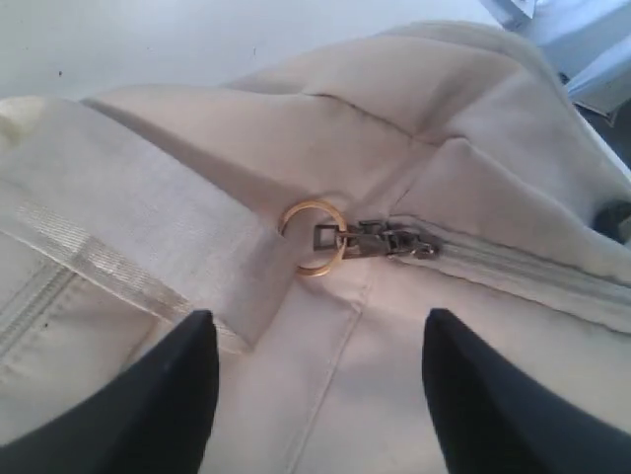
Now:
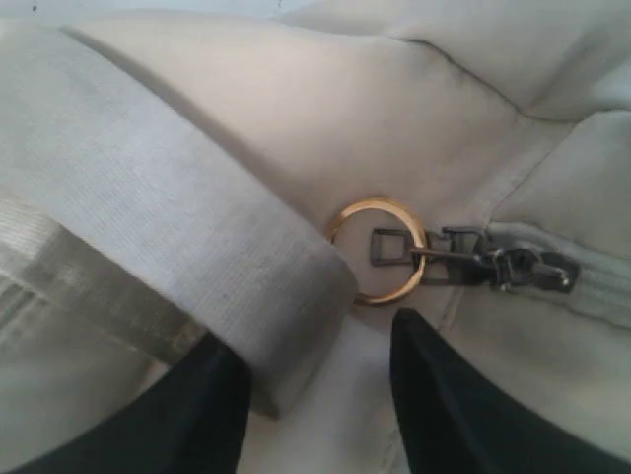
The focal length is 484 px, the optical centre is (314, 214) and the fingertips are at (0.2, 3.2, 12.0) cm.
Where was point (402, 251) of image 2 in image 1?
[333, 239]
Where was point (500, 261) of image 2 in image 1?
[390, 238]
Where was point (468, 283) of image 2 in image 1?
[372, 256]
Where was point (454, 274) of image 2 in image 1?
[364, 250]
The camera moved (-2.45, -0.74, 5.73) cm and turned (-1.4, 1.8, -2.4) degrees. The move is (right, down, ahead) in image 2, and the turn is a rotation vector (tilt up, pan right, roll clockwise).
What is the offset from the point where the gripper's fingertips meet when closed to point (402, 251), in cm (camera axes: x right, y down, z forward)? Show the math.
Same point in image 1: (333, 239)
Lens distortion: small
With the camera's turn undone = (333, 239) rotated by (1.4, -1.8, 2.4) degrees = (317, 228)
Parallax in x = 317 - 402 = -85 px
Pixels from centre = 317 - 314 = 3 px
Depth = (focal length * move right - pixels from centre * move ahead) / parallax = (484 * (-2.45) - 3 * 5.73) / (-85) = (-1185.8 - 17.19) / (-85) = -1202.99 / (-85) = 14.2 cm
Right of the camera = (x - centre x) * depth / focal length = (402 - 314) * 14.2 / 484 = 2.6 cm
Down from the camera = (y - centre y) * depth / focal length = (251 - 214) * 14.2 / 484 = 1.1 cm
From the fingertips = (right, down, depth) - fingertips = (2.6, 1.1, 14.2) - (0.2, 3.2, 12.0) = (2.4, -2.1, 2.2) cm
Between the fingers? no
